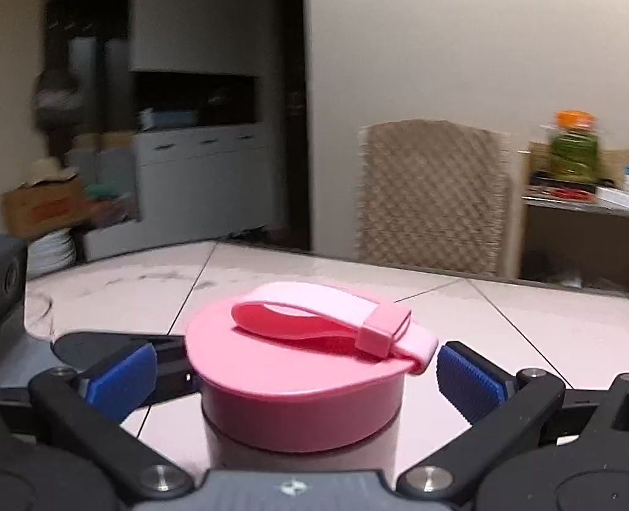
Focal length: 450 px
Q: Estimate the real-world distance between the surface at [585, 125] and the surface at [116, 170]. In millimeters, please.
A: approx. 2250 mm
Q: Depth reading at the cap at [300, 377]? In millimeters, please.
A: approx. 143 mm
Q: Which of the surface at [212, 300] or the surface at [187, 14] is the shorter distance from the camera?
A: the surface at [212, 300]
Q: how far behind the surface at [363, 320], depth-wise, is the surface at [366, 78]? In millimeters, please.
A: approx. 1191 mm
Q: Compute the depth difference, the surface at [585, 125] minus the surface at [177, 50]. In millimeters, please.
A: approx. -1409 mm
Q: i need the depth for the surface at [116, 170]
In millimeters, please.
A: approx. 2322 mm
